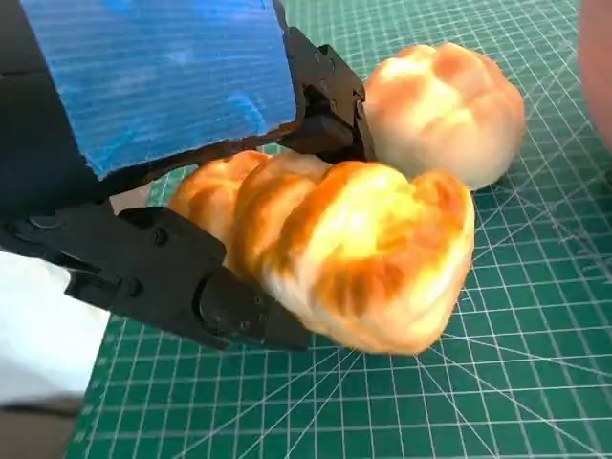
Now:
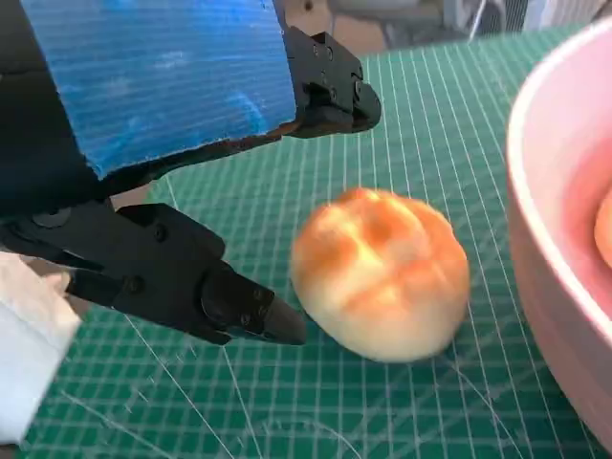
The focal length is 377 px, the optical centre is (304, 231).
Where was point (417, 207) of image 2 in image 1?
[474, 52]
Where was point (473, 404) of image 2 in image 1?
[534, 216]
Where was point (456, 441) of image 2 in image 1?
[524, 242]
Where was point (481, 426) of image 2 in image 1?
[544, 230]
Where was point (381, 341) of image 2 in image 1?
[455, 161]
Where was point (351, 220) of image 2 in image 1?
[419, 64]
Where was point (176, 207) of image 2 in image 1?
hidden
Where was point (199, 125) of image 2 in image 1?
on the gripper
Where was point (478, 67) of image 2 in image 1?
out of view
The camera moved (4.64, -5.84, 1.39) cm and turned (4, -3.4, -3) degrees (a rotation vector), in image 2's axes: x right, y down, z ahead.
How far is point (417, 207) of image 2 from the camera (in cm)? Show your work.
In image 1: (474, 52)
Lens distortion: small
Corrected for the turn = (474, 52) rotated by (-4, 3.4, 3) degrees = (505, 88)
Shift in y = 88 - 207 = -119 px
Pixels from centre = 88 - 231 = -143 px
Depth = (focal length * move down - pixels from centre * move ahead) / shift = (377 * (-5.84) - (-143) * 1.39) / (-119) = (-2201.68 - (-198.77)) / (-119) = -2002.91 / (-119) = 16.8 cm
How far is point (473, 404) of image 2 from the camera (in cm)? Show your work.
In image 1: (534, 216)
Lens distortion: small
Corrected for the turn = (534, 216) rotated by (-4, 3.4, 3) degrees = (566, 255)
Shift in y = 255 - 404 = -149 px
Pixels from centre = 255 - 231 = 24 px
Depth = (focal length * move down - pixels from centre * move ahead) / shift = (377 * (-5.84) - 24 * 1.39) / (-149) = (-2201.68 - 33.36) / (-149) = -2235.04 / (-149) = 15.0 cm
